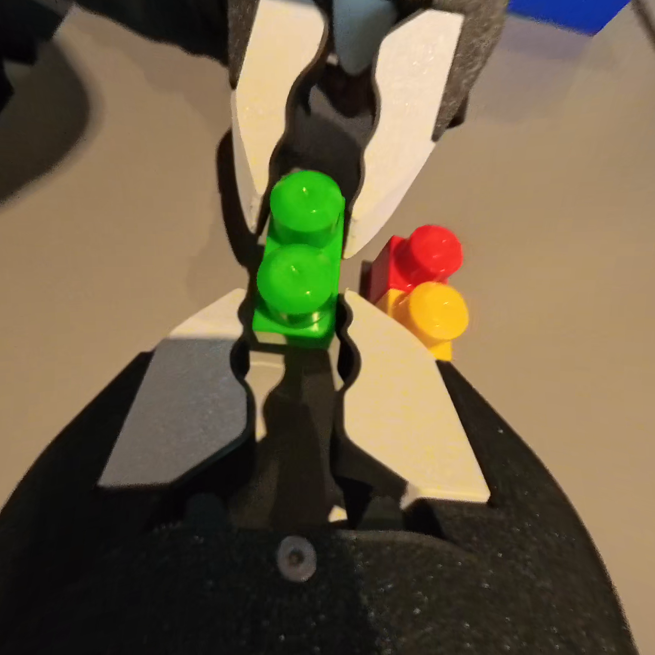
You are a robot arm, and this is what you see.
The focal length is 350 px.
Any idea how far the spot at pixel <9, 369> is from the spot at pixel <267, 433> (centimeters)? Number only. 12.1
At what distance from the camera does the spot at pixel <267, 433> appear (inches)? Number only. 6.6
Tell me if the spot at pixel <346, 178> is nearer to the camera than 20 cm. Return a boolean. false
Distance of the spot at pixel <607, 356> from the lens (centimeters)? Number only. 24.1
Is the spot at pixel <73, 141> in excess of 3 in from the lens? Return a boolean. true
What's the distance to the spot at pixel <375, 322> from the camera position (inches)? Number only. 4.2
